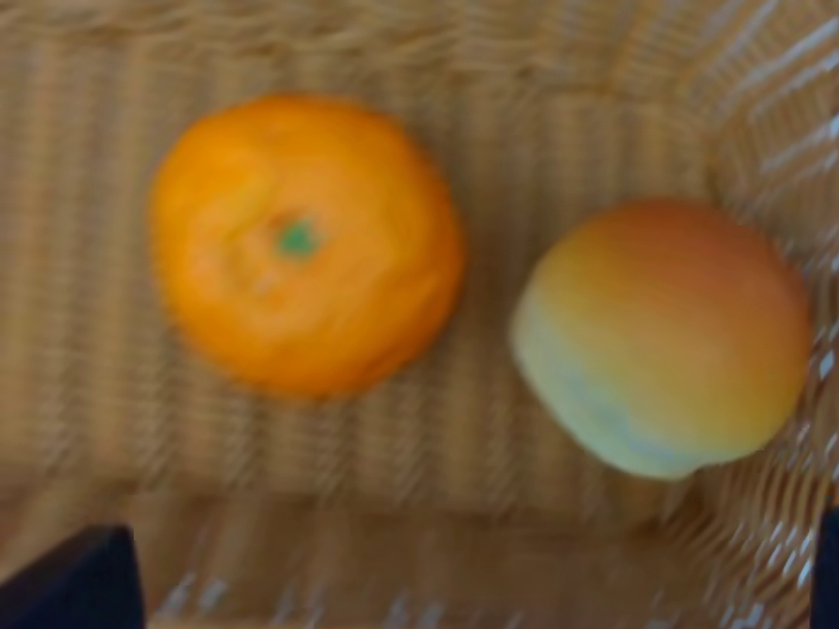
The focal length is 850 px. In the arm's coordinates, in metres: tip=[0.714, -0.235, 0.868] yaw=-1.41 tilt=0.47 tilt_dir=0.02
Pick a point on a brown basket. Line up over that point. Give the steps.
Brown basket: at (418, 526)
Going straight down, the gripper lands at: (434, 485)
Offset right in the picture ≈ -0.005 m
Offset up in the picture ≈ -0.010 m
Picture right, in the arm's axes = (cos(yaw), sin(yaw)) = (cos(-1.41), sin(-1.41)) = (0.160, -0.987)
Picture up, in the arm's axes = (-sin(yaw), cos(yaw)) = (0.987, 0.160)
Move = offset right × picture right + offset up × picture up = -0.005 × (0.160, -0.987) + (-0.010) × (0.987, 0.160) = (-0.011, 0.003) m
Goal = tip + move = (0.714, -0.235) + (-0.011, 0.003) = (0.703, -0.232) m
Distance to move = √((-0.011)² + 0.003²) = 0.011 m
Lined up to begin with (within 0.02 m)? 0.011 < 0.02, so yes
